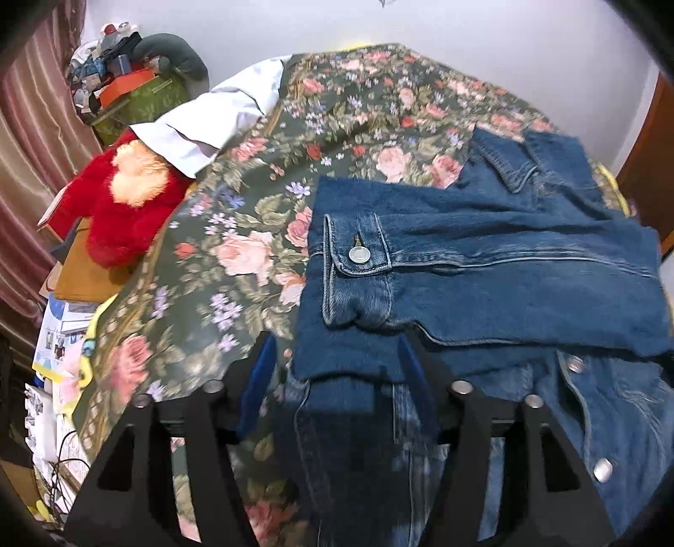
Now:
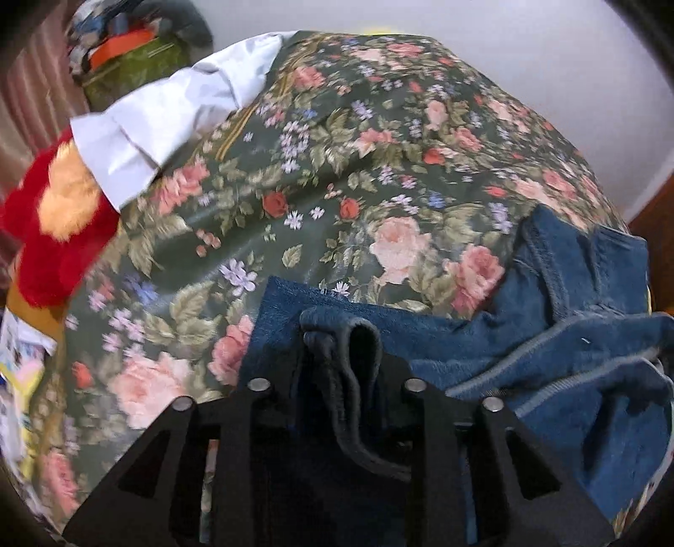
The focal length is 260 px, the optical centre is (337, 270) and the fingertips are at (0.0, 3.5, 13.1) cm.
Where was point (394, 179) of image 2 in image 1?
[383, 136]
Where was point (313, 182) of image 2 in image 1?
[334, 139]
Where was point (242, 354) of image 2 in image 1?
[306, 228]
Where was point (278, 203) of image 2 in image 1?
[316, 151]
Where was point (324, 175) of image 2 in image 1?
[340, 135]
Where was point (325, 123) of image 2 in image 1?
[332, 112]
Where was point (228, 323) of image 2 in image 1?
[296, 212]
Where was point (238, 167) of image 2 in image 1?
[286, 135]
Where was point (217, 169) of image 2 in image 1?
[272, 137]
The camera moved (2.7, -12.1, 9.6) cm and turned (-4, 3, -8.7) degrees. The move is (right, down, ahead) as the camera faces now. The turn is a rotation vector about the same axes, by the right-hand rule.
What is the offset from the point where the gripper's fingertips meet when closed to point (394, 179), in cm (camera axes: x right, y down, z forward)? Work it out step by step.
In image 1: (383, 136)
Lens distortion: too large to triangulate
Depth by eye ~ 22.8 cm
Right of the camera ~ 5.3 cm
Down from the camera ~ -8.5 cm
Offset = (right, down, depth) - fingertips = (5.3, -8.5, 22.8) - (0.0, 3.5, 13.1) = (5.3, -12.0, 9.7) cm
Would closing now pinch that exact spot? no
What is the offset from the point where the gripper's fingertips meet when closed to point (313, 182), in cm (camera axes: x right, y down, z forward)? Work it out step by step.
In image 1: (334, 139)
Lens distortion: too large to triangulate
Depth by eye ~ 19.8 cm
Right of the camera ~ -1.9 cm
Down from the camera ~ -7.1 cm
Offset = (right, down, depth) - fingertips = (-1.9, -7.1, 19.8) - (0.0, 3.5, 13.1) = (-1.9, -10.6, 6.7) cm
Would closing now pinch that exact spot? no
